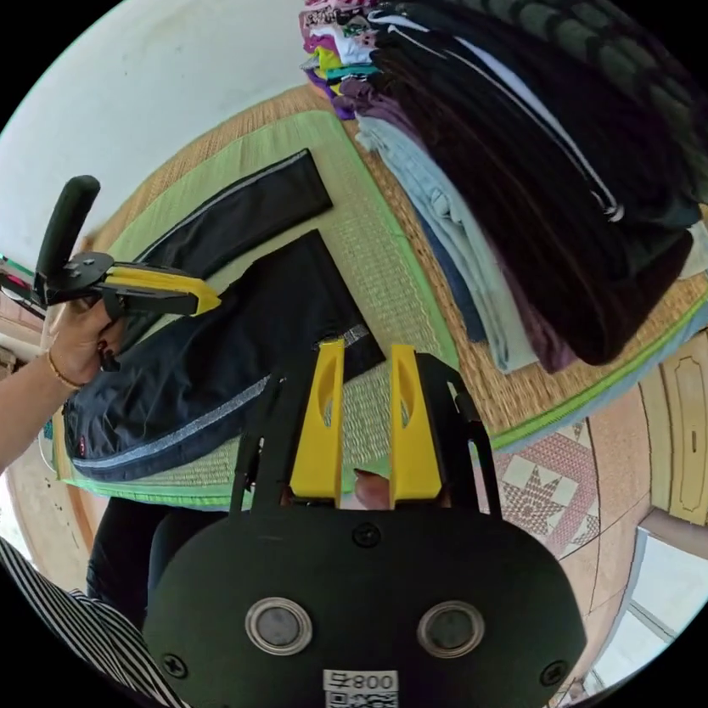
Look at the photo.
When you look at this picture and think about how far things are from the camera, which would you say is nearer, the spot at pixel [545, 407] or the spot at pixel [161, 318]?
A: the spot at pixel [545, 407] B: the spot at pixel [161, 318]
A
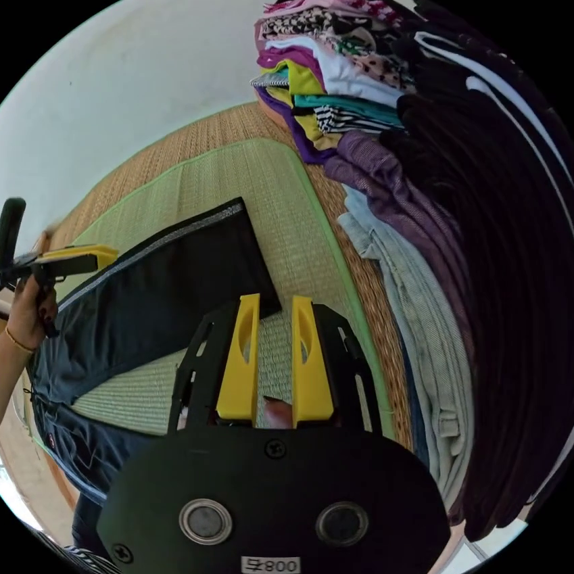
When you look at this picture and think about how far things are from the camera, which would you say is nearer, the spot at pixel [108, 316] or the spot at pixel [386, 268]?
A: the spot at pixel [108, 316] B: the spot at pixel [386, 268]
B
